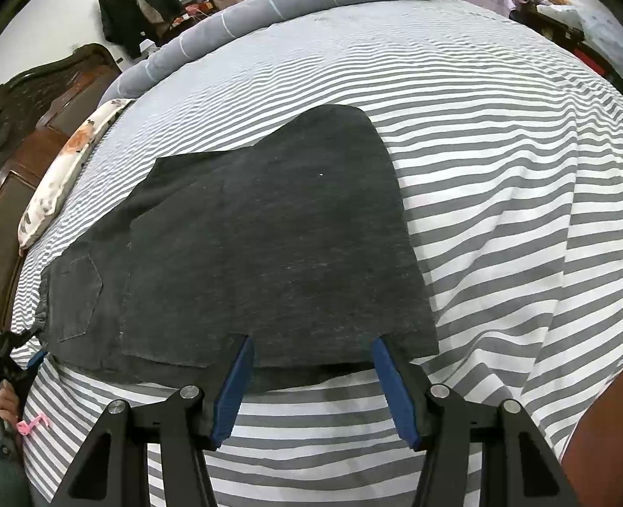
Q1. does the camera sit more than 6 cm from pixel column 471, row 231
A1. Yes

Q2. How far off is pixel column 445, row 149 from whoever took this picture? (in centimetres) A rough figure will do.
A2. 18 cm

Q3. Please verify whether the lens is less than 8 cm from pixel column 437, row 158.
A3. No

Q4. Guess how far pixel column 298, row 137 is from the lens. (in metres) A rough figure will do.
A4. 0.22 m

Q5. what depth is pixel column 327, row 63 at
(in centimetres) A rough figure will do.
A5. 32 cm

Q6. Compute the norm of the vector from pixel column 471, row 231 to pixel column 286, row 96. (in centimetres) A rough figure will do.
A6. 27 cm

